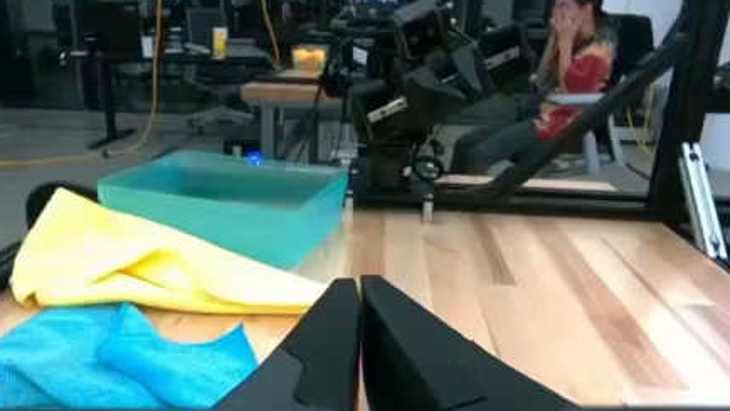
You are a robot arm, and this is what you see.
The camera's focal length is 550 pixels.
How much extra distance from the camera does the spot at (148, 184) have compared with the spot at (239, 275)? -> about 19.5 centimeters
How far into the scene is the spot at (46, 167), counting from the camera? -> about 334.6 centimeters
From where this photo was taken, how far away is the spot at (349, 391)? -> about 6.3 centimeters
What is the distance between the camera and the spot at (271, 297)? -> about 46.9 centimeters
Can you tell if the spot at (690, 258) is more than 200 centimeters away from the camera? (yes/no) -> no
